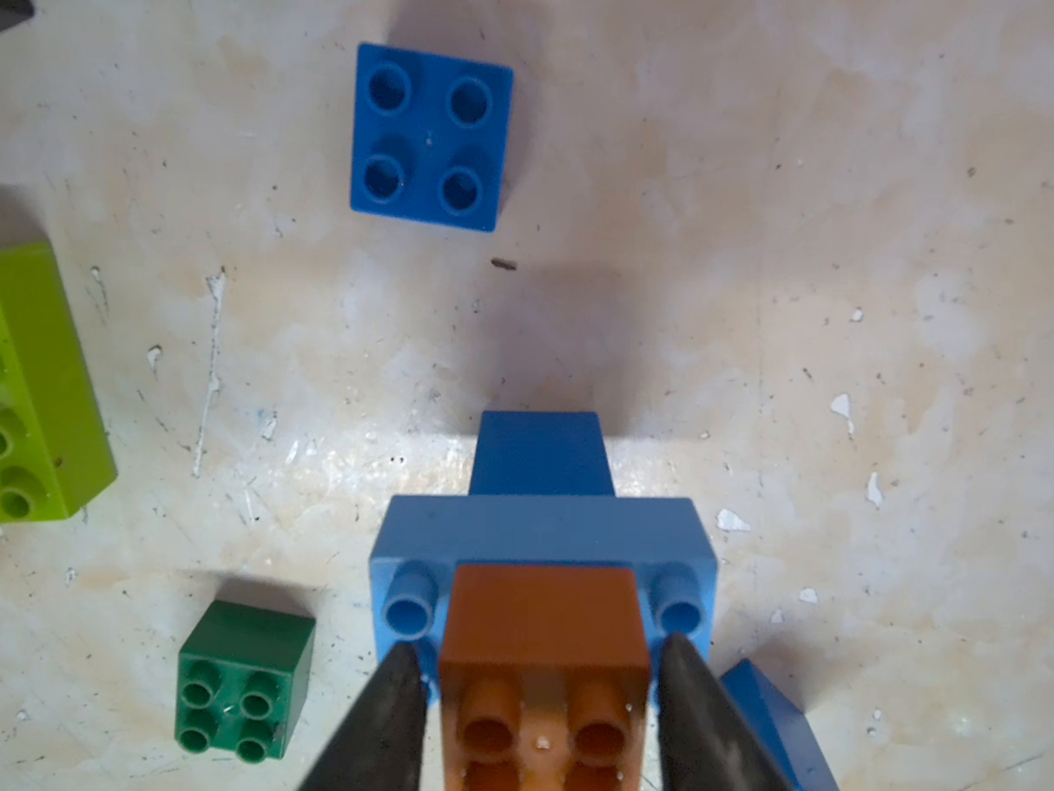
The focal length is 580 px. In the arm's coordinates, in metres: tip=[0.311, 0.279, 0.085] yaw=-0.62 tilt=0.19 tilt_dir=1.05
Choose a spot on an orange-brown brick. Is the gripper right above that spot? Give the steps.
Orange-brown brick: pixel (547, 622)
Spot straight below the gripper: (540, 671)
Gap right in the picture ≈ 0.001 m
Gap up in the picture ≈ 0.011 m
Picture right, in the arm's axes = (cos(yaw), sin(yaw)) = (cos(-0.62), sin(-0.62)) = (0.814, -0.581)
Picture up, in the arm's axes = (-sin(yaw), cos(yaw)) = (0.581, 0.814)
Move = gap right · picture right + gap up · picture up = 0.001 · (0.814, -0.581) + 0.011 · (0.581, 0.814) = (0.007, 0.008) m
Goal = tip + move = (0.311, 0.279) + (0.007, 0.008) = (0.318, 0.287) m
Length of the move = √(0.007² + 0.008²) = 0.011 m
Lined up (within 0.02 m)? 0.011 < 0.02, so yes
